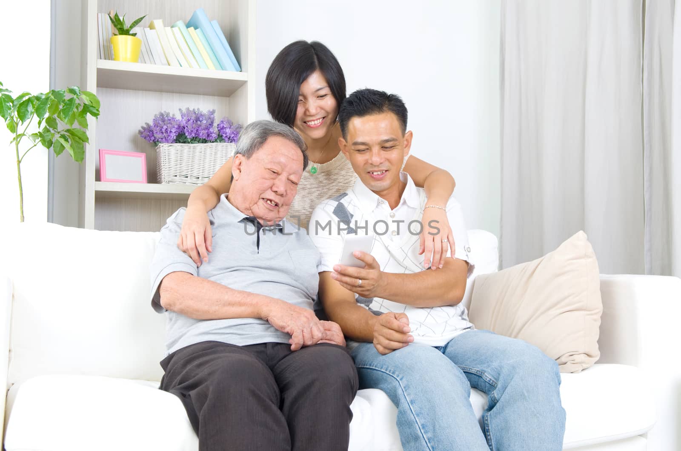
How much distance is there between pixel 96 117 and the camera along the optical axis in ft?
7.50

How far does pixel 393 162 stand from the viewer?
1.66 meters

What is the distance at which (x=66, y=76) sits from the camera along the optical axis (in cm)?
279

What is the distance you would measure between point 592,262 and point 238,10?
197 centimetres

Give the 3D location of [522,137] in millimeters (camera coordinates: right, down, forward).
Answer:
(946, -459, 3143)

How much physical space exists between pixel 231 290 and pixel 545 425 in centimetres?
73

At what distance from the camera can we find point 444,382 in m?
1.24

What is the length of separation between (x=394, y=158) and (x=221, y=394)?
826mm

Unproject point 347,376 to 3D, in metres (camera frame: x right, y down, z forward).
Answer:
(0.02, 0.31, 1.24)

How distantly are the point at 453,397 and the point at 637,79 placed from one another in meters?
1.83

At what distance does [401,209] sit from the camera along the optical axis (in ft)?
5.61

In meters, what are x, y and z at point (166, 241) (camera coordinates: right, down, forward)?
(-0.42, 0.04, 1.47)

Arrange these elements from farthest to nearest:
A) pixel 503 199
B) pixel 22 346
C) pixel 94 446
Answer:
pixel 503 199 → pixel 22 346 → pixel 94 446

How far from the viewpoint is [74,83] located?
9.55ft

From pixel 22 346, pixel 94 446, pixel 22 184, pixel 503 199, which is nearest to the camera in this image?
pixel 94 446

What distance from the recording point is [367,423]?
1.28m

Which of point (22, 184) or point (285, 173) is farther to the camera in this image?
point (22, 184)

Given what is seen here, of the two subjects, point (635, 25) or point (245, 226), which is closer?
point (245, 226)

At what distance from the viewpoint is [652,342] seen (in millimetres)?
1600

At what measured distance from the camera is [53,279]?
1.51 metres

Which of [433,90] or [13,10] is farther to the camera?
[433,90]

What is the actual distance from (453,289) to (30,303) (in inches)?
41.2

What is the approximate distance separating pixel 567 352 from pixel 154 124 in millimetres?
1918
